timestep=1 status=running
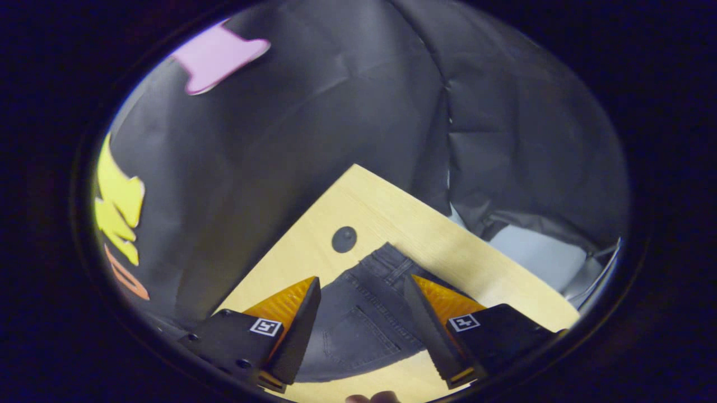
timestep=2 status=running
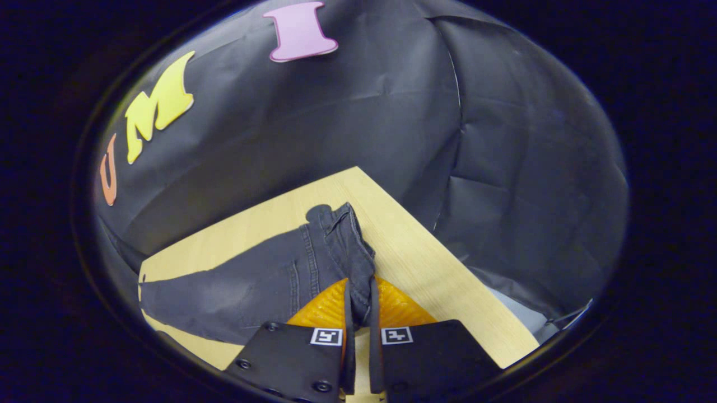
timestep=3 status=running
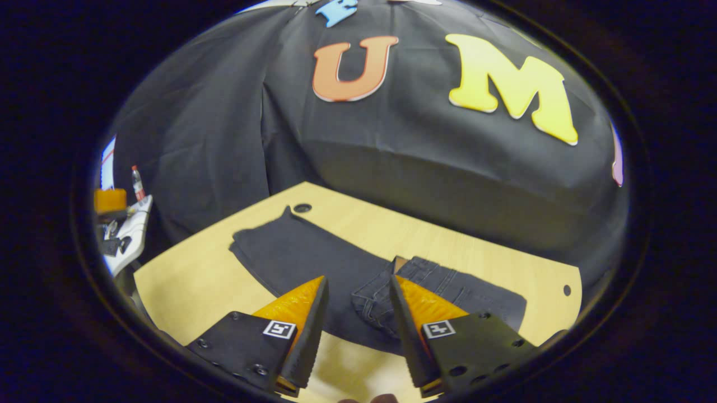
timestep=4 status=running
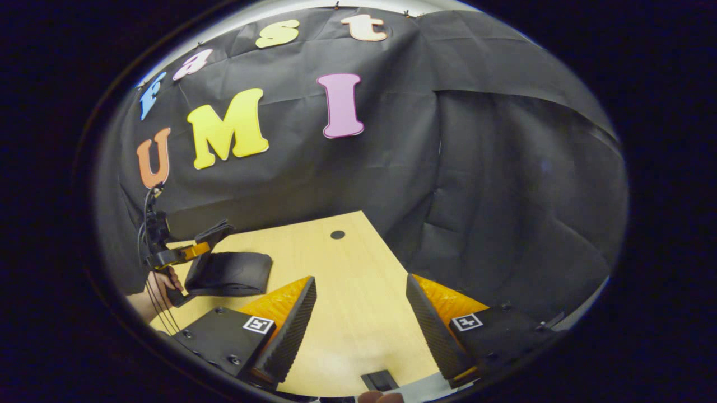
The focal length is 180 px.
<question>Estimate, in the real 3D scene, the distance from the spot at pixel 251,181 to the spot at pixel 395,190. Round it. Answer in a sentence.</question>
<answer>Measured in 3D, the distance from the spot at pixel 251,181 to the spot at pixel 395,190 is 65 cm.</answer>
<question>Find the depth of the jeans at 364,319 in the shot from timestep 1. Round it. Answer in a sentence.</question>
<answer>From where the picture was taken, the jeans at 364,319 in the shot from timestep 1 is about 21 cm away.</answer>
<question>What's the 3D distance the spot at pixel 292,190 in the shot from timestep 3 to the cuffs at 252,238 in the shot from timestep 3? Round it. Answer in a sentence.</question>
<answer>The distance from the spot at pixel 292,190 in the shot from timestep 3 to the cuffs at 252,238 in the shot from timestep 3 is 29 cm.</answer>
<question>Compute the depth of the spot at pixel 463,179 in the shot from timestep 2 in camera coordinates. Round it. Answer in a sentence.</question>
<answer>Looking through the camera, the spot at pixel 463,179 in the shot from timestep 2 is about 64 cm away.</answer>
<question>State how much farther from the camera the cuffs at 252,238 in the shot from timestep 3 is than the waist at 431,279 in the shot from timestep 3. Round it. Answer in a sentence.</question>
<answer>The cuffs at 252,238 in the shot from timestep 3 is more remote from the camera than the waist at 431,279 in the shot from timestep 3 by 11 cm.</answer>
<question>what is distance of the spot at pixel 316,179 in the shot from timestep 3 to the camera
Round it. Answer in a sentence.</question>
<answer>The depth of the spot at pixel 316,179 in the shot from timestep 3 is 65 cm.</answer>
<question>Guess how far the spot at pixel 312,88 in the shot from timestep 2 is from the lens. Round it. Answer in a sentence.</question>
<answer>Judging by eye, the spot at pixel 312,88 in the shot from timestep 2 is 33 cm from the camera.</answer>
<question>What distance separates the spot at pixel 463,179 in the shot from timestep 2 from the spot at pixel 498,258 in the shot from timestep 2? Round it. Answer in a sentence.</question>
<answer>Between the spot at pixel 463,179 in the shot from timestep 2 and the spot at pixel 498,258 in the shot from timestep 2, the distance is 51 cm.</answer>
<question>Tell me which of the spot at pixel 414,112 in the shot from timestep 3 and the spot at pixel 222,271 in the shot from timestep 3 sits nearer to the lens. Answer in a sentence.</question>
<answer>Of the spot at pixel 414,112 in the shot from timestep 3 and the spot at pixel 222,271 in the shot from timestep 3, the camera is closer to the spot at pixel 222,271 in the shot from timestep 3.</answer>
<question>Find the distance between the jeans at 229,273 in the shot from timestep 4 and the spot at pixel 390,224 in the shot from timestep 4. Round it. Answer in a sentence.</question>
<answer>The jeans at 229,273 in the shot from timestep 4 and the spot at pixel 390,224 in the shot from timestep 4 sit about 76 cm from each other.</answer>
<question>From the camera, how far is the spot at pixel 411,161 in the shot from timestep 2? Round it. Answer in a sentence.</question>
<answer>Seen from the camera, the spot at pixel 411,161 in the shot from timestep 2 lies at a depth of 54 cm.</answer>
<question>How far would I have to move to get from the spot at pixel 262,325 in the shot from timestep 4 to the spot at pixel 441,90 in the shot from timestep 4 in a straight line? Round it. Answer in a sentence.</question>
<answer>The spot at pixel 441,90 in the shot from timestep 4 lies at a distance from the spot at pixel 262,325 in the shot from timestep 4 of about 100 cm.</answer>
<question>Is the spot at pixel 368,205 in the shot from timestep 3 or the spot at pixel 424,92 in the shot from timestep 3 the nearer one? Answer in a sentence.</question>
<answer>When the spot at pixel 368,205 in the shot from timestep 3 and the spot at pixel 424,92 in the shot from timestep 3 are compared by distance to the camera, the closer is the spot at pixel 424,92 in the shot from timestep 3.</answer>
